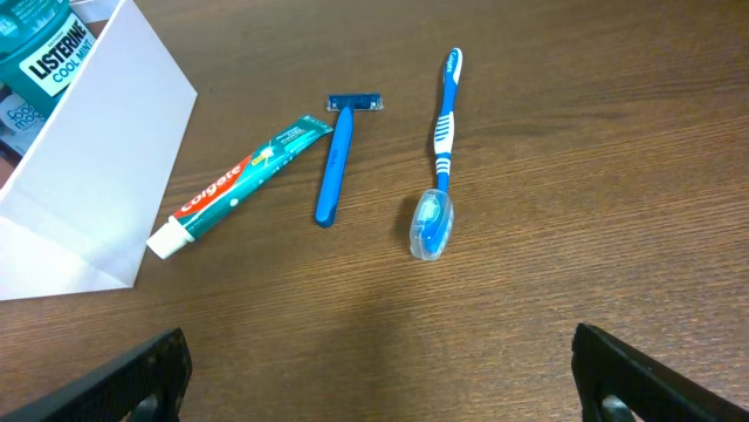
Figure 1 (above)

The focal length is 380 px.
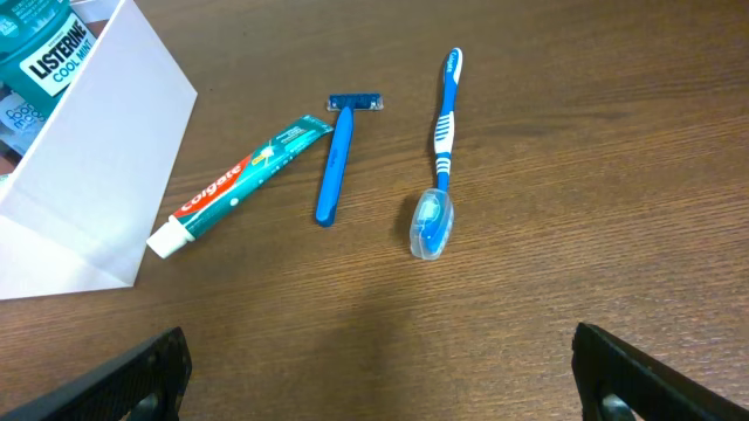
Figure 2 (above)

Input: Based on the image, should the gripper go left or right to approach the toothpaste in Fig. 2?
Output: Left
